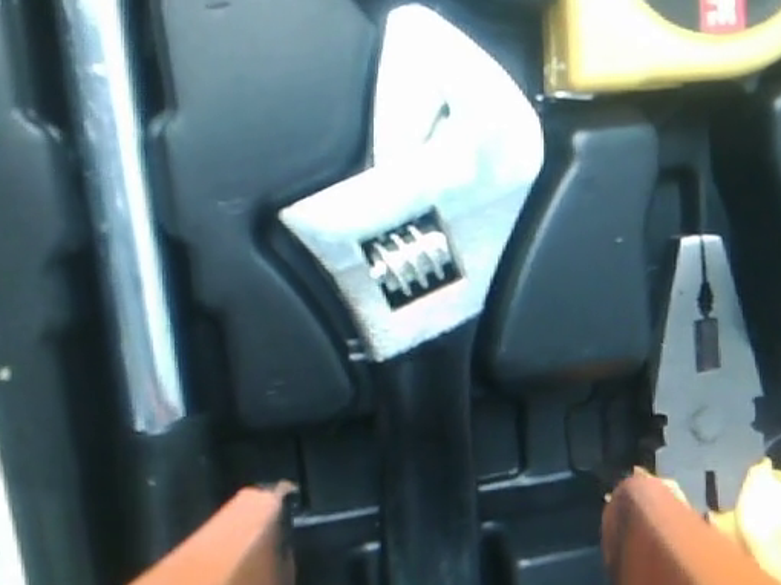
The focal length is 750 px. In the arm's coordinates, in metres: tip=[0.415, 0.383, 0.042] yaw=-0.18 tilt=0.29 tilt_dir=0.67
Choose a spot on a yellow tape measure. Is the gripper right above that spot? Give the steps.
Yellow tape measure: pixel (604, 45)
Where the gripper would land: (431, 479)
Gap right in the picture ≈ 0.030 m
Gap up in the picture ≈ 0.082 m
Picture right, in the arm's axes = (cos(yaw), sin(yaw)) = (cos(-0.18), sin(-0.18)) = (0.984, -0.179)
Picture up, in the arm's axes = (-sin(yaw), cos(yaw)) = (0.179, 0.984)
Move = gap right * picture right + gap up * picture up = 0.030 * (0.984, -0.179) + 0.082 * (0.179, 0.984) = (0.044, 0.075) m
Goal = tip + move = (0.415, 0.383) + (0.044, 0.075) = (0.459, 0.458) m
Length of the move = sqrt(0.044^2 + 0.075^2) = 0.087 m
Lined up (within 0.02 m)? 0.087 >= 0.02, so no
